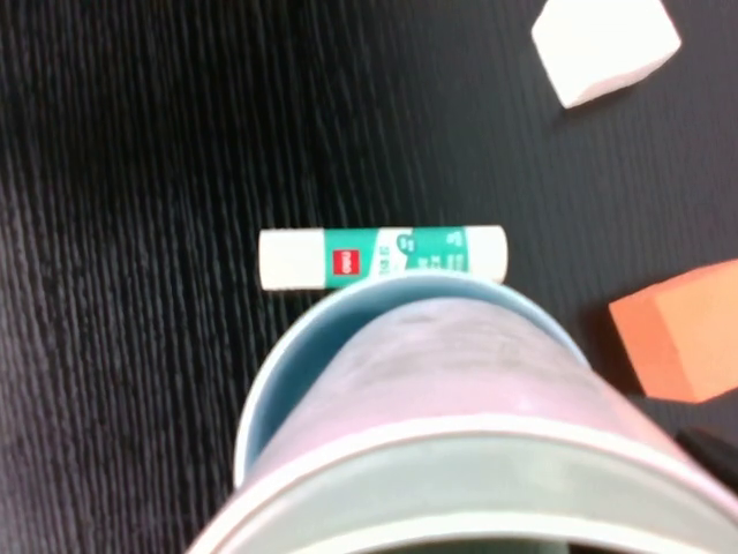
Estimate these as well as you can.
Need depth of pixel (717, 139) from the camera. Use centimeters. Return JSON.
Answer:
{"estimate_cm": 29.2}
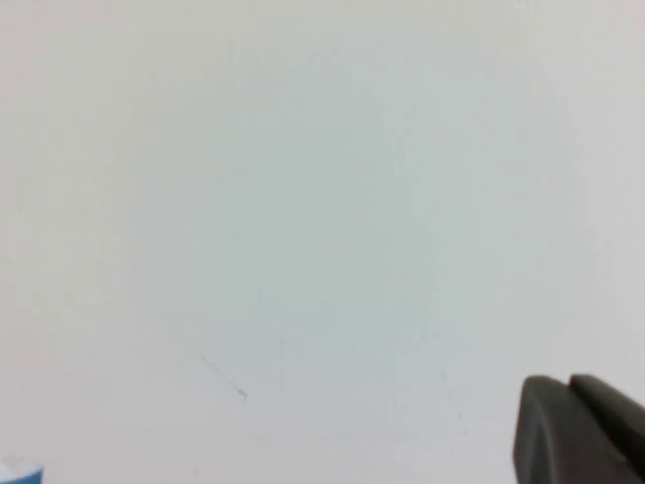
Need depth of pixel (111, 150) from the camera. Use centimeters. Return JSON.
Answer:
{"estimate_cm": 41.7}
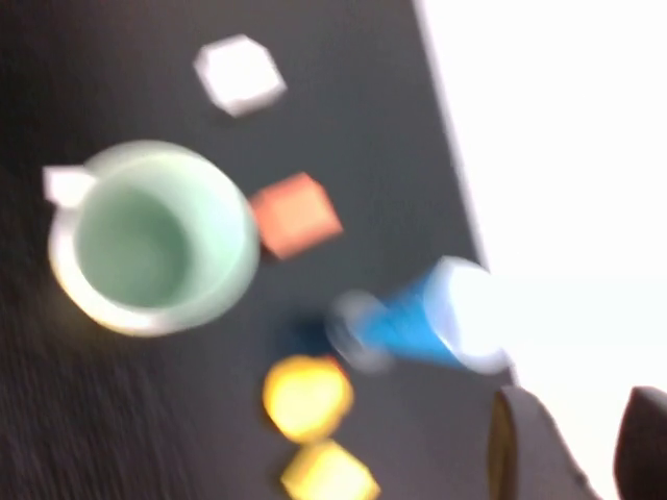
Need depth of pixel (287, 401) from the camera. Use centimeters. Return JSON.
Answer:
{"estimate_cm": 46.3}
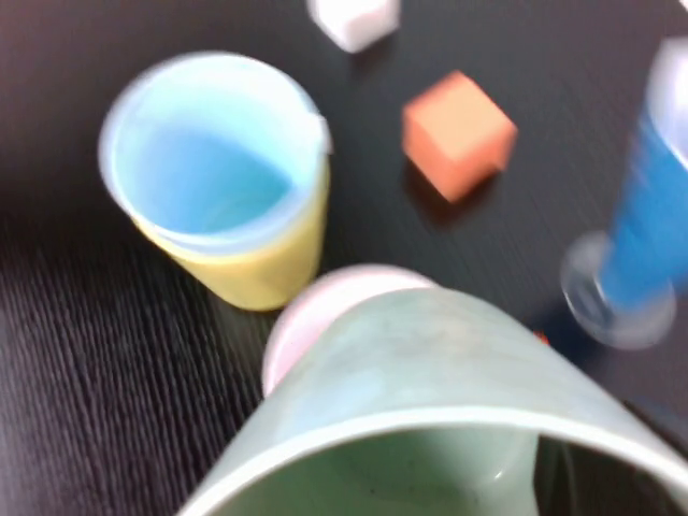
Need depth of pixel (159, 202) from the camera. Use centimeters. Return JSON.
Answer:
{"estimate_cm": 26.6}
